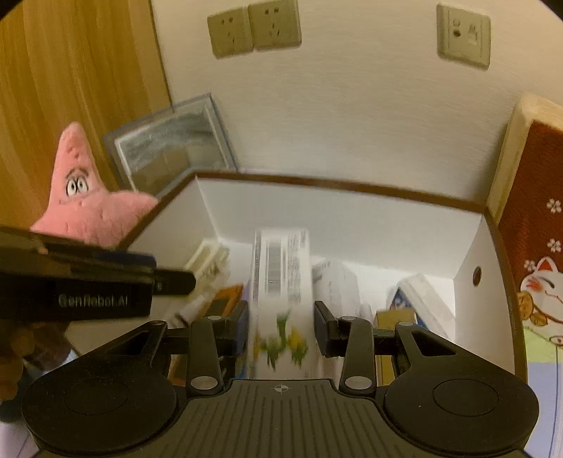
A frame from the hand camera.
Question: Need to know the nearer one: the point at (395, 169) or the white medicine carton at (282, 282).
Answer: The white medicine carton at (282, 282)

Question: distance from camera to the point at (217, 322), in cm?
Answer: 10 cm

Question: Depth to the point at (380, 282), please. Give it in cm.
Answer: 30 cm

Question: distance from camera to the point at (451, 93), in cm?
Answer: 29 cm

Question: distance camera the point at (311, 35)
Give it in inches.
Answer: 12 in

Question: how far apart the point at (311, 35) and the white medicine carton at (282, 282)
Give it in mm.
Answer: 391 mm

